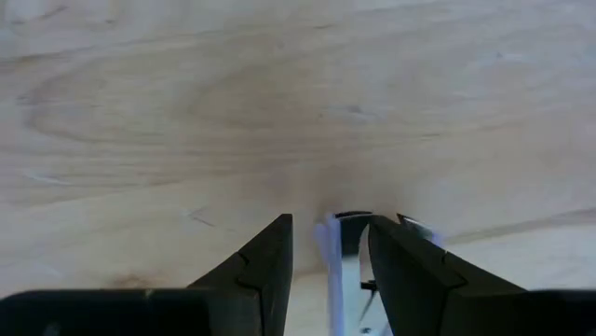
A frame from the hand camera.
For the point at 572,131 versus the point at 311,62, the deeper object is the point at 572,131.
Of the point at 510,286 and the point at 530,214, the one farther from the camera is the point at 530,214.
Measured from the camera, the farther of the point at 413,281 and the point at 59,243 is the point at 59,243.
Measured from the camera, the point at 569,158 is 128mm away.
